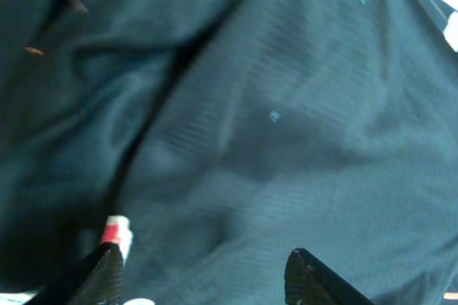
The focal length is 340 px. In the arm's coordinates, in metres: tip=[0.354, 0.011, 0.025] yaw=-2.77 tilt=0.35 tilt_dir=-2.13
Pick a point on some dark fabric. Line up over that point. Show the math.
Dark fabric: pixel (247, 109)
Going straight down, the gripper lands at: (180, 213)
Error right in the image ≈ 0.026 m
Error up in the image ≈ 0.038 m
Image right, in the arm's axes = (cos(yaw), sin(yaw)) = (cos(-2.77), sin(-2.77)) = (-0.932, -0.363)
Image up, in the arm's axes = (-sin(yaw), cos(yaw)) = (0.363, -0.932)
Move = error right × image right + error up × image up = 0.026 × (-0.932, -0.363) + 0.038 × (0.363, -0.932) = (-0.010, -0.045) m
Goal = tip + move = (0.354, 0.011) + (-0.010, -0.045) = (0.344, -0.034) m
Length of the move = √((-0.010)² + (-0.045)²) = 0.046 m
Lined up before moving (within 0.02 m)? 0.046 ≥ 0.02, so no
